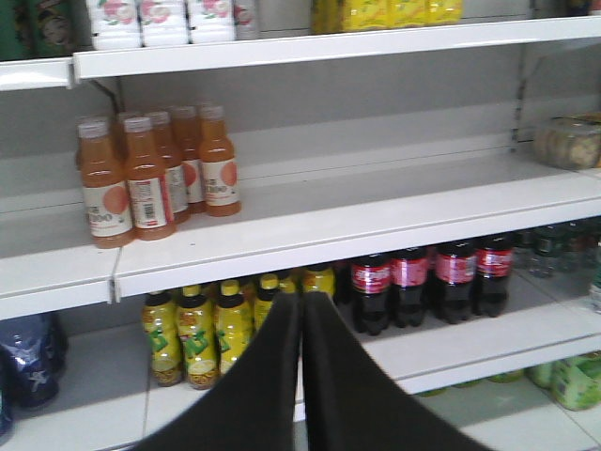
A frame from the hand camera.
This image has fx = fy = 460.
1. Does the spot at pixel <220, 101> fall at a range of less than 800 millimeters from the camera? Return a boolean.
false
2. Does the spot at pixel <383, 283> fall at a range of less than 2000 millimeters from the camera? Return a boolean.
true
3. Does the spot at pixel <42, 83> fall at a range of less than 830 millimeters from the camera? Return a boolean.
true
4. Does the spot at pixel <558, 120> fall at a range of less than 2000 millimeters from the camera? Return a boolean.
true
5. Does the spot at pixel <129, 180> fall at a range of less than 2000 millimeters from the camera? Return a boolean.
true
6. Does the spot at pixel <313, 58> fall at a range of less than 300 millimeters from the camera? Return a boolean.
false
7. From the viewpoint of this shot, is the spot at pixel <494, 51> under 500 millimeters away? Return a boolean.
false
